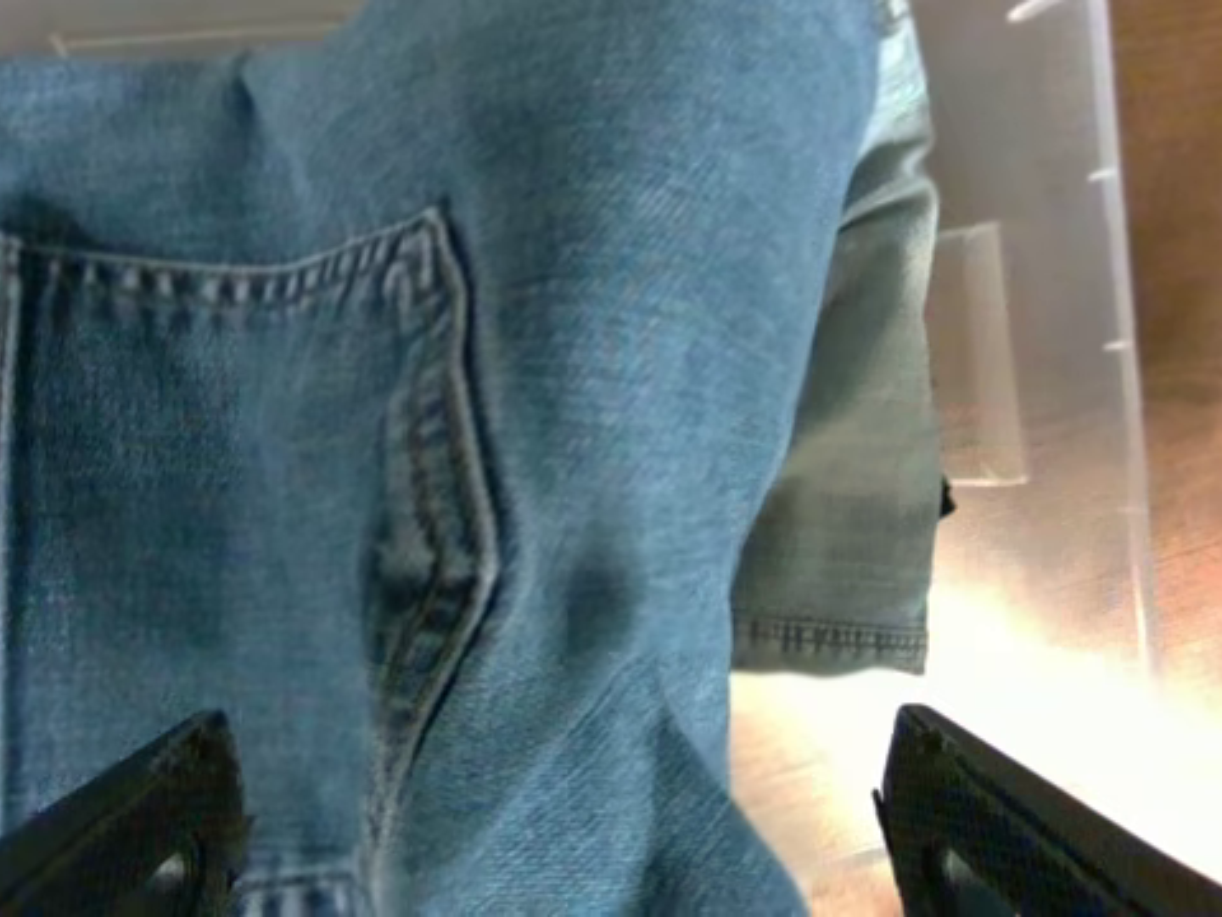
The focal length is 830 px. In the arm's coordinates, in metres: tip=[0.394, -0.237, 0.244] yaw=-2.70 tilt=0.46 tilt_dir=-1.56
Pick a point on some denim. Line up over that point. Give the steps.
Denim: pixel (831, 587)
Where the gripper would land: (441, 516)
Error right in the picture ~ 0.129 m
Error up in the picture ~ -0.017 m
Picture right, in the arm's axes = (cos(yaw), sin(yaw)) = (cos(-2.70), sin(-2.70)) = (-0.904, -0.427)
Picture up, in the arm's axes = (-sin(yaw), cos(yaw)) = (0.427, -0.904)
Move = error right * picture right + error up * picture up = 0.129 * (-0.904, -0.427) + (-0.017) * (0.427, -0.904) = (-0.124, -0.040) m
Goal = tip + move = (0.394, -0.237) + (-0.124, -0.040) = (0.270, -0.277) m
Length of the move = sqrt((-0.124)**2 + (-0.040)**2) = 0.130 m
Lined up before the move (within 0.02 m)? 0.130 >= 0.02, so no
